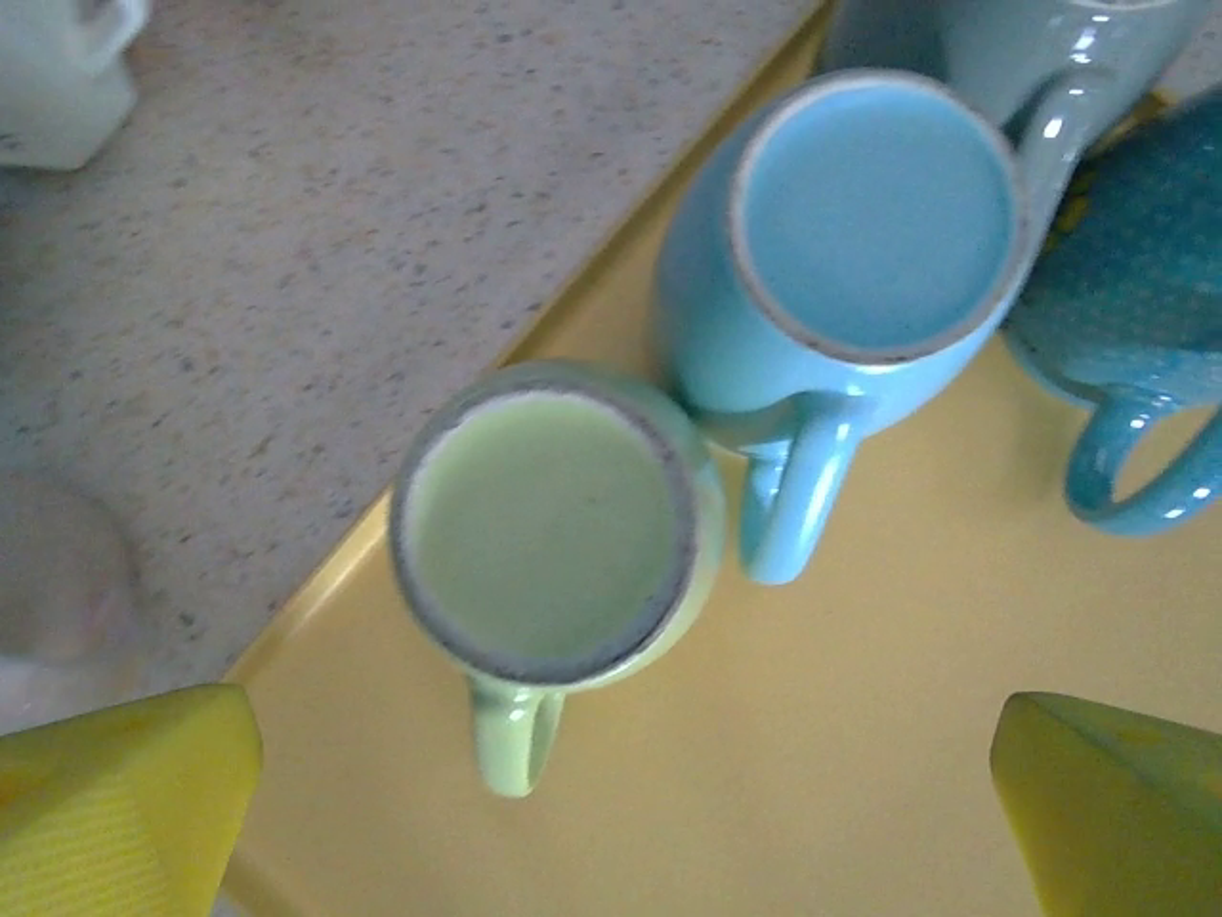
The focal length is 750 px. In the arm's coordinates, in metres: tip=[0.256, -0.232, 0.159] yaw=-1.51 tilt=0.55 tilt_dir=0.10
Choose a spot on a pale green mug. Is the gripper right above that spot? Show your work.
Pale green mug: pixel (558, 507)
Where the gripper would land: (626, 662)
Offset right in the picture ≈ -0.012 m
Offset up in the picture ≈ 0.028 m
Picture right, in the arm's axes = (cos(yaw), sin(yaw)) = (cos(-1.51), sin(-1.51)) = (0.061, -0.998)
Picture up, in the arm's axes = (-sin(yaw), cos(yaw)) = (0.998, 0.061)
Move = offset right · picture right + offset up · picture up = -0.012 · (0.061, -0.998) + 0.028 · (0.998, 0.061) = (0.027, 0.014) m
New position = tip + move = (0.256, -0.232) + (0.027, 0.014) = (0.283, -0.218) m
Length of the move = √(0.027² + 0.014²) = 0.030 m
Lined up (within 0.02 m)? 0.030 ≥ 0.02, so no
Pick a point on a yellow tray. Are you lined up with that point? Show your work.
Yellow tray: pixel (795, 765)
Where the gripper would land: (626, 662)
Offset right in the picture ≈ 0.052 m
Offset up in the picture ≈ -0.052 m
Picture right, in the arm's axes = (cos(yaw), sin(yaw)) = (cos(-1.51), sin(-1.51)) = (0.061, -0.998)
Picture up, in the arm's axes = (-sin(yaw), cos(yaw)) = (0.998, 0.061)
Move = offset right · picture right + offset up · picture up = 0.052 · (0.061, -0.998) + (-0.052) · (0.998, 0.061) = (-0.049, -0.055) m
New position = tip + move = (0.256, -0.232) + (-0.049, -0.055) = (0.207, -0.287) m
Length of the move = √((-0.049)² + (-0.055)²) = 0.074 m
Lined up (within 0.02 m)? 0.074 ≥ 0.02, so no
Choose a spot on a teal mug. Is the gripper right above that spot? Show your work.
Teal mug: pixel (1114, 323)
Where the gripper would land: (626, 662)
Offset right in the picture ≈ 0.126 m
Offset up in the picture ≈ 0.076 m
Picture right, in the arm's axes = (cos(yaw), sin(yaw)) = (cos(-1.51), sin(-1.51)) = (0.061, -0.998)
Picture up, in the arm's axes = (-sin(yaw), cos(yaw)) = (0.998, 0.061)
Move = offset right · picture right + offset up · picture up = 0.126 · (0.061, -0.998) + 0.076 · (0.998, 0.061) = (0.084, -0.121) m
New position = tip + move = (0.256, -0.232) + (0.084, -0.121) = (0.340, -0.353) m
Length of the move = √(0.084² + (-0.121)²) = 0.147 m
Lined up (within 0.02 m)? 0.147 ≥ 0.02, so no
